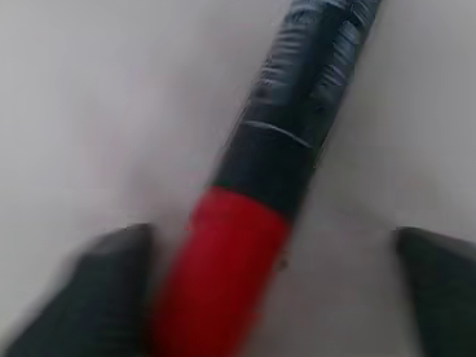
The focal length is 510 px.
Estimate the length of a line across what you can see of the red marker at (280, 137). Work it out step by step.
Actual span ~ 1.6 cm
Endpoints: (240, 121), (319, 153)
Apparent span = sqrt((319 - 240)**2 + (153 - 121)**2) = 85 px
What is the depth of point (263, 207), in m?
0.09
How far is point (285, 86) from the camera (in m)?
0.10
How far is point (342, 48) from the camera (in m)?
0.10
